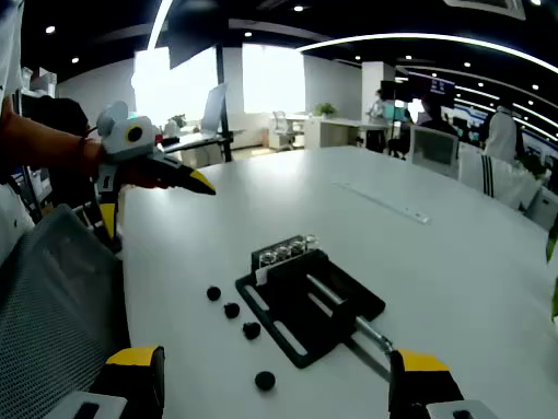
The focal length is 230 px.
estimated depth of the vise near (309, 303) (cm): 25.5
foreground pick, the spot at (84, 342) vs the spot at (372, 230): spot at (84, 342)
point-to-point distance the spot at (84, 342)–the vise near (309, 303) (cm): 28.1
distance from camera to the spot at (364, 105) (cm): 486.3
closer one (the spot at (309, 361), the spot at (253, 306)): spot at (309, 361)
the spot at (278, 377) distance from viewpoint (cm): 18.0
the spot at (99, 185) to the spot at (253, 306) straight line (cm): 27.1
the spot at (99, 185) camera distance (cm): 25.4
